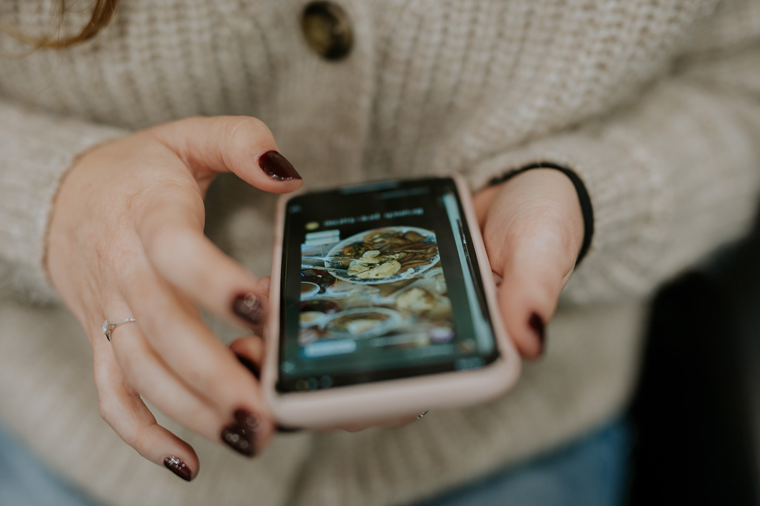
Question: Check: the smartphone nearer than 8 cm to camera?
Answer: no

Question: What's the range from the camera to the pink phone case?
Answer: Roughly 17.4 cm.

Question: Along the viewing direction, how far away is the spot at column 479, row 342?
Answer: About 18.6 cm.

